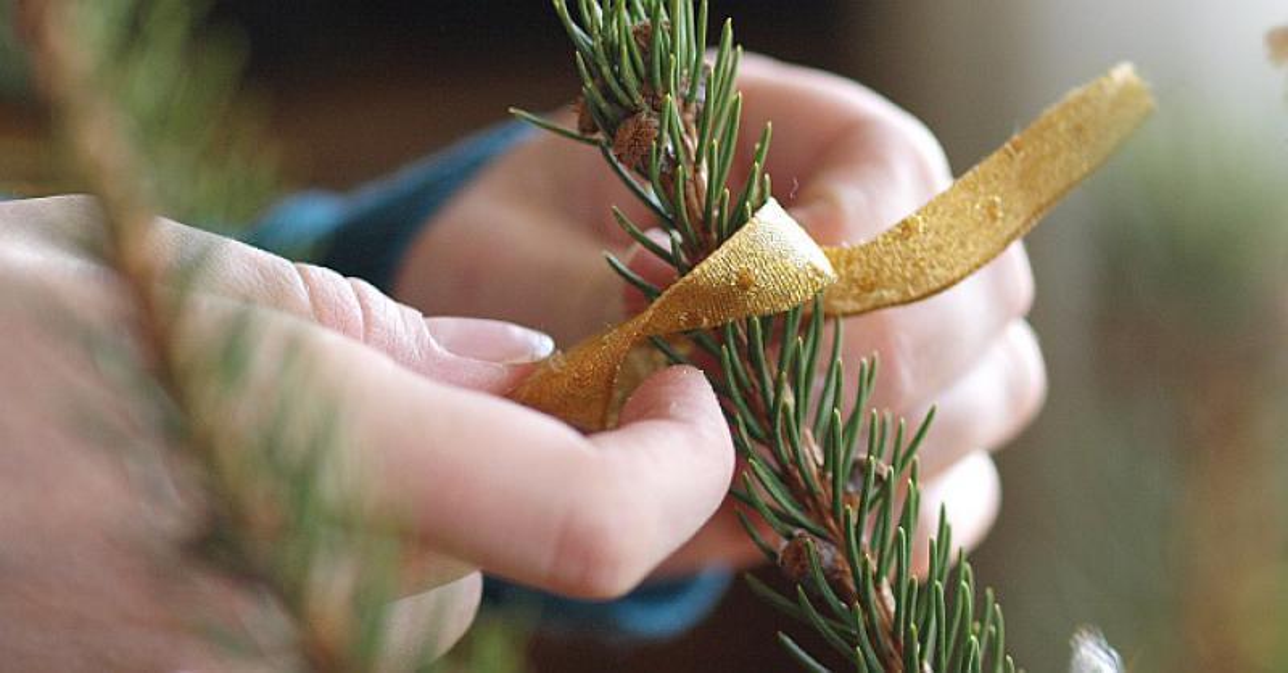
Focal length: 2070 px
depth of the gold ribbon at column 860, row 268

Approximately 9.4 inches.

